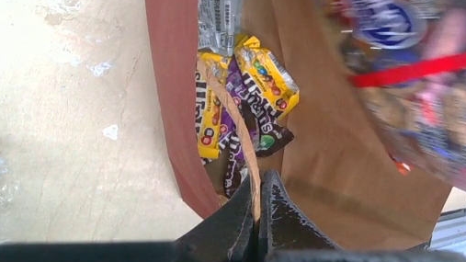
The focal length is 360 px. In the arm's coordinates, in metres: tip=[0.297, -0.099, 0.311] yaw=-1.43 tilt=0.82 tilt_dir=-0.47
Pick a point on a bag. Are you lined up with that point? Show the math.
Bag: pixel (340, 176)
Going straight down, the gripper lands at: (133, 94)
Gap right in the image ≈ 0.186 m
Gap up in the image ≈ -0.089 m
Image right, in the arm's axes = (cos(yaw), sin(yaw)) = (cos(-1.43), sin(-1.43)) = (0.140, -0.990)
Image up, in the arm's axes = (-sin(yaw), cos(yaw)) = (0.990, 0.140)
Move = gap right * image right + gap up * image up = 0.186 * (0.140, -0.990) + (-0.089) * (0.990, 0.140) = (-0.062, -0.197) m
Goal = tip + move = (0.297, -0.099) + (-0.062, -0.197) = (0.235, -0.296) m
Length of the move = sqrt((-0.062)^2 + (-0.197)^2) = 0.207 m
Lined up (within 0.02 m)? 0.207 >= 0.02, so no
